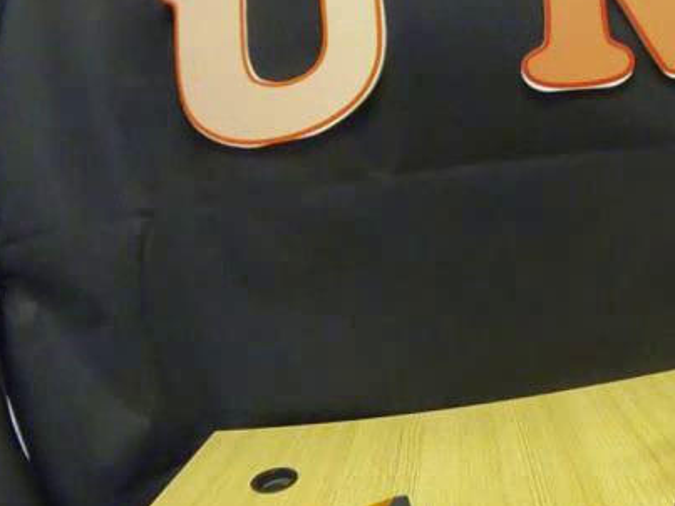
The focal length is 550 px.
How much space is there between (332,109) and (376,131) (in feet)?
0.189

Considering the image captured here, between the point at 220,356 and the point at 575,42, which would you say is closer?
the point at 575,42

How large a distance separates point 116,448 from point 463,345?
0.474 meters

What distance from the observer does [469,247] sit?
0.584m

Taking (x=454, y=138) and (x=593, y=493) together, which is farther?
(x=454, y=138)

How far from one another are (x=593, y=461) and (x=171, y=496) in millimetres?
479

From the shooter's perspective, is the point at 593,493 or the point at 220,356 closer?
the point at 593,493

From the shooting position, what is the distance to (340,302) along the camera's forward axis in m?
0.634

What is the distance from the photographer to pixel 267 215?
2.064 feet

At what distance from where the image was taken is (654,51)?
1.566ft

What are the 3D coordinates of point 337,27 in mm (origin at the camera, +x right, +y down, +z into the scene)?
(-20, -281, 556)

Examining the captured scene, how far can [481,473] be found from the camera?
481 millimetres

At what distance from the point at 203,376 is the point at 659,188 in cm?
63.5

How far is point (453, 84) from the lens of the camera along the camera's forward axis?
545 millimetres

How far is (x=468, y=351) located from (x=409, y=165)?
0.257 metres

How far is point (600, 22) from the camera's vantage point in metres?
0.484

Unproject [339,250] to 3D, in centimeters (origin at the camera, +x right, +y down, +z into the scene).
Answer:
(0.1, -0.3, 61.9)

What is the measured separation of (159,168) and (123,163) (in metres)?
0.061

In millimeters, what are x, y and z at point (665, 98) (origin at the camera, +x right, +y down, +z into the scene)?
(347, -208, 491)

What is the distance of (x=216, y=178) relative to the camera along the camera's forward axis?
63.4 cm

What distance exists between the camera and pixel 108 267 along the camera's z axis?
650 mm
